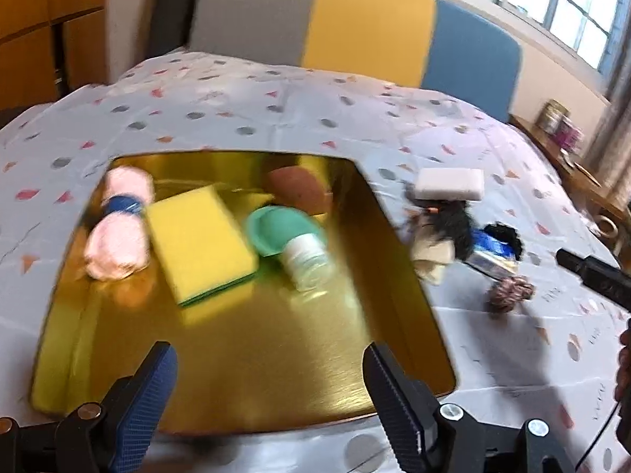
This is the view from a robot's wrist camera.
Query: In a mirrored, selfie-style preview of this shot, which way from the yellow sponge is the brown puff: left or right?
Result: Left.
Query: A tool is carried from the brown puff straight over to the yellow sponge. Does it head left or right in the picture?
Result: Left.
